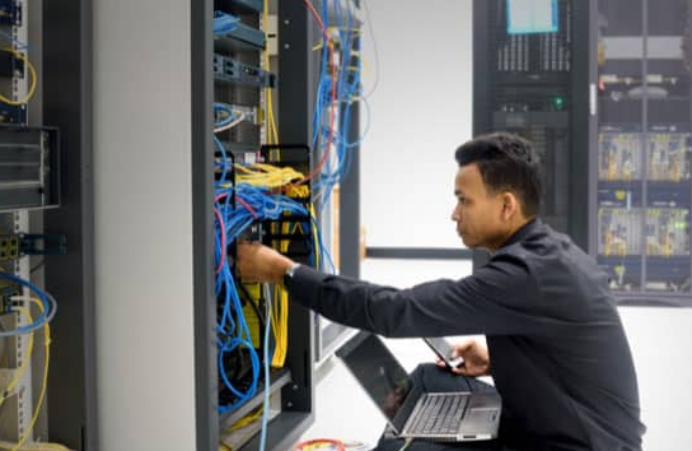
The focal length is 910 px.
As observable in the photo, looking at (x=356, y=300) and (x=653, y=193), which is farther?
(x=653, y=193)

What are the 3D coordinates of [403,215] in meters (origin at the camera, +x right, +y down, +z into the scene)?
(0.50, -0.08, 7.89)

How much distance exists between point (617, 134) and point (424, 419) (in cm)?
367

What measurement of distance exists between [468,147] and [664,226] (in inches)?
143

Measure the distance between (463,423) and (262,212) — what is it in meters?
0.74

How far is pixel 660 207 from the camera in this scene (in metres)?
5.54

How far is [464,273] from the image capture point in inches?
267

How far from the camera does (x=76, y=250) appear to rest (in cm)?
188

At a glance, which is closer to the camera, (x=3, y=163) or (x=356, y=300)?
(x=3, y=163)

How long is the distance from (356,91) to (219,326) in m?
2.78

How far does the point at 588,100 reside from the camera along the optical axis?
17.8ft

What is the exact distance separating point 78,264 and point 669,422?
7.20 ft

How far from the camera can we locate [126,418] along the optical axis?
1.95 meters

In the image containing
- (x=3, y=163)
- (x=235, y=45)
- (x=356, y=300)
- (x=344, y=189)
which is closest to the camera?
(x=3, y=163)

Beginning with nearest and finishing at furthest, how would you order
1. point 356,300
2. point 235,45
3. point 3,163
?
point 3,163, point 356,300, point 235,45

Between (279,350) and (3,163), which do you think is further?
(279,350)

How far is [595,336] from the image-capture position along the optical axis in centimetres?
210

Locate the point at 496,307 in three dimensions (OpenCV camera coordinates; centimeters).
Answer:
(34, 18, 205)

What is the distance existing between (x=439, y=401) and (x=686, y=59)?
148 inches

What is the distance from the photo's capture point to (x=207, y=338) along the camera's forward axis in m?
1.89

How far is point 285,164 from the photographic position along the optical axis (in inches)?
107

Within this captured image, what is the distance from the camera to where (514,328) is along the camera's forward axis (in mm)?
2074

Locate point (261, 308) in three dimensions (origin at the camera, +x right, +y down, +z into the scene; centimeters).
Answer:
(-24, 24, 261)
